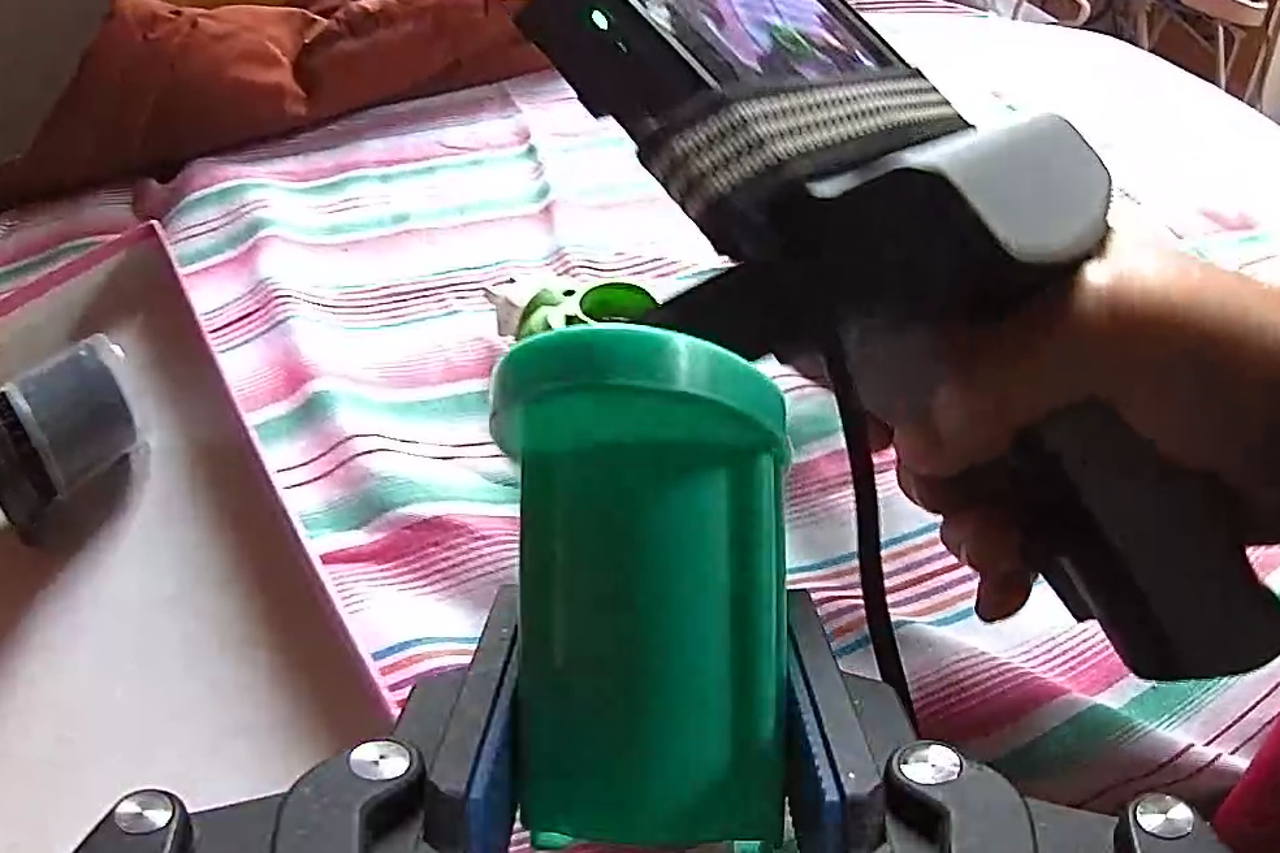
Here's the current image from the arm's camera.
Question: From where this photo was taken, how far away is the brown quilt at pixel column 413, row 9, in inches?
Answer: 17.0

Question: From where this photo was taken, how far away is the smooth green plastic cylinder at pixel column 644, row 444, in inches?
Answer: 3.8

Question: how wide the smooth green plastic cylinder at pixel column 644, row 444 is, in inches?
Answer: 1.3

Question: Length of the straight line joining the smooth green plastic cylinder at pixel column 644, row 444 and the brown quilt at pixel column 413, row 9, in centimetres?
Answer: 44.0

